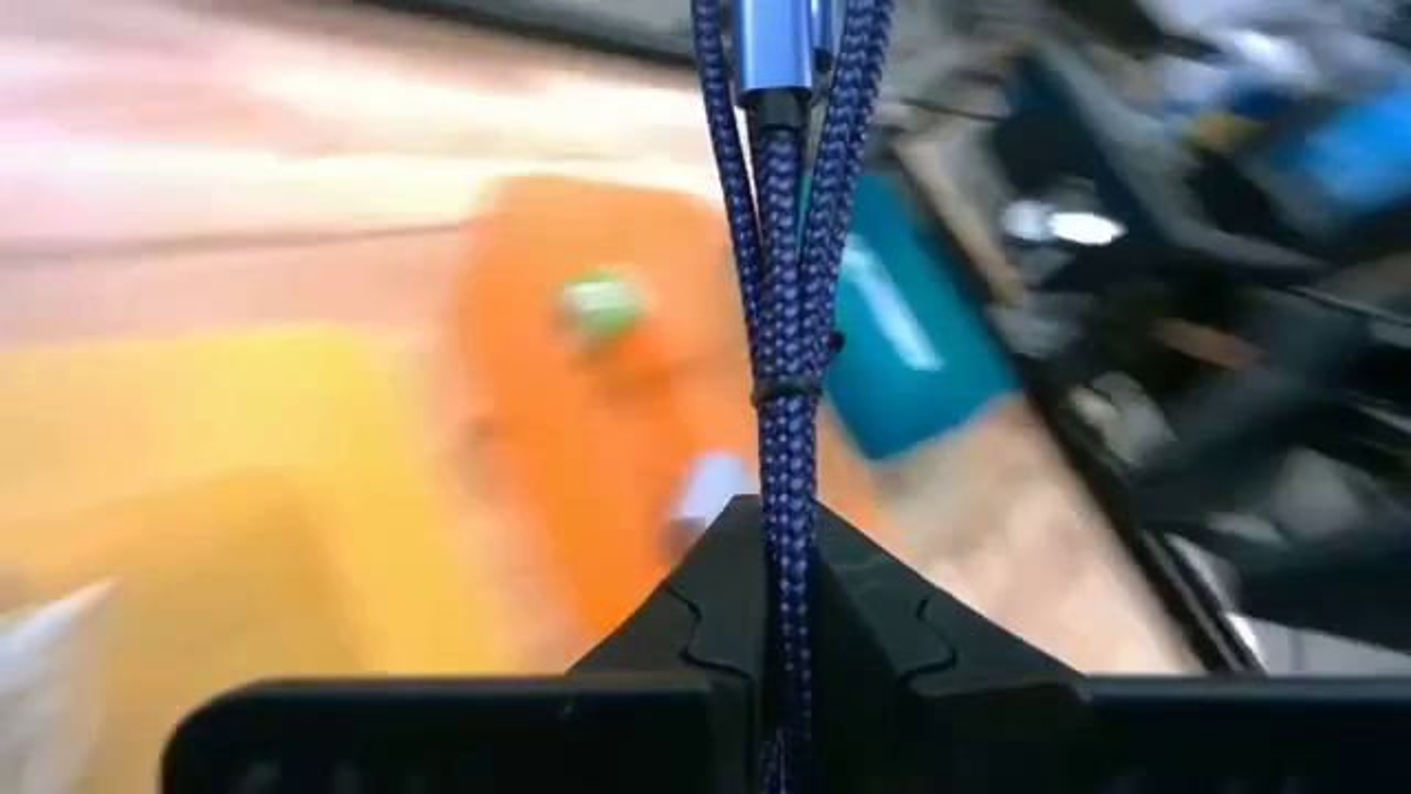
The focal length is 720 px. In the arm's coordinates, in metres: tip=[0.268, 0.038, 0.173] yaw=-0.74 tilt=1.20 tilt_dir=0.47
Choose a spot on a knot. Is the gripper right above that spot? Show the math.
Knot: pixel (777, 391)
Spot straight below the gripper: (344, 759)
Gap right in the picture ≈ -0.024 m (measured parallel to the ground, though from here the point appears right of the landing spot)
Gap up in the picture ≈ -0.002 m
Picture right, in the arm's axes = (cos(yaw), sin(yaw)) = (cos(-0.74), sin(-0.74)) = (0.738, -0.674)
Picture up, in the arm's axes = (-sin(yaw), cos(yaw)) = (0.674, 0.738)
Move = gap right × picture right + gap up × picture up = -0.024 × (0.738, -0.674) + (-0.002) × (0.674, 0.738) = (-0.019, 0.015) m
New position = tip + move = (0.268, 0.038) + (-0.019, 0.015) = (0.249, 0.053) m
Distance to move = √((-0.019)² + 0.015²) = 0.024 m
Lined up (within 0.02 m)? 0.024 ≥ 0.02, so no
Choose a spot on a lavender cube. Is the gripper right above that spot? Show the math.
Lavender cube: pixel (711, 479)
Spot straight below the gripper: (344, 759)
Gap right in the picture ≈ 0.112 m
Gap up in the picture ≈ 0.133 m
Picture right, in the arm's axes = (cos(yaw), sin(yaw)) = (cos(-0.74), sin(-0.74)) = (0.738, -0.674)
Picture up, in the arm's axes = (-sin(yaw), cos(yaw)) = (0.674, 0.738)
Move = gap right × picture right + gap up × picture up = 0.112 × (0.738, -0.674) + 0.133 × (0.674, 0.738) = (0.172, 0.023) m
New position = tip + move = (0.268, 0.038) + (0.172, 0.023) = (0.440, 0.061) m
Distance to move = √(0.172² + 0.023²) = 0.174 m
Lined up (within 0.02 m)? 0.174 ≥ 0.02, so no
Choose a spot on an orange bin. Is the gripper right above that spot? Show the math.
Orange bin: pixel (618, 420)
Spot straight below the gripper: (344, 759)
Gap right in the picture ≈ 0.075 m
Gap up in the picture ≈ 0.165 m
Picture right, in the arm's axes = (cos(yaw), sin(yaw)) = (cos(-0.74), sin(-0.74)) = (0.738, -0.674)
Picture up, in the arm's axes = (-sin(yaw), cos(yaw)) = (0.674, 0.738)
Move = gap right × picture right + gap up × picture up = 0.075 × (0.738, -0.674) + 0.165 × (0.674, 0.738) = (0.167, 0.071) m
New position = tip + move = (0.268, 0.038) + (0.167, 0.071) = (0.435, 0.109) m
Distance to move = √(0.167² + 0.071²) = 0.181 m
Lined up (within 0.02 m)? 0.181 ≥ 0.02, so no
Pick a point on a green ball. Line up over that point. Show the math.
Green ball: pixel (596, 303)
Spot straight below the gripper: (344, 759)
Gap right in the picture ≈ 0.044 m
Gap up in the picture ≈ 0.212 m
Picture right, in the arm's axes = (cos(yaw), sin(yaw)) = (cos(-0.74), sin(-0.74)) = (0.738, -0.674)
Picture up, in the arm's axes = (-sin(yaw), cos(yaw)) = (0.674, 0.738)
Move = gap right × picture right + gap up × picture up = 0.044 × (0.738, -0.674) + 0.212 × (0.674, 0.738) = (0.175, 0.127) m
New position = tip + move = (0.268, 0.038) + (0.175, 0.127) = (0.443, 0.165) m
Distance to move = √(0.175² + 0.127²) = 0.216 m
Lined up before moving (within 0.02 m)? 0.216 ≥ 0.02, so no
